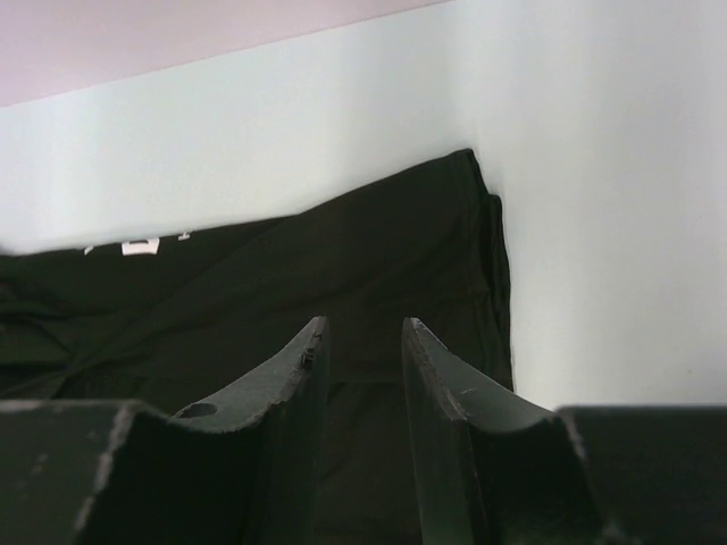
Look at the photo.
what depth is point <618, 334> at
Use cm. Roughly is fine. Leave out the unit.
31
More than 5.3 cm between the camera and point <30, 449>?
Nope
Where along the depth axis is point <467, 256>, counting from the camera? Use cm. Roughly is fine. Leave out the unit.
34
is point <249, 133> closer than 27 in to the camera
Yep
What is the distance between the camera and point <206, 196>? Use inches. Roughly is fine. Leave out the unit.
17
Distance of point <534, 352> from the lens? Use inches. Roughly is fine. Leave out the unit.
13
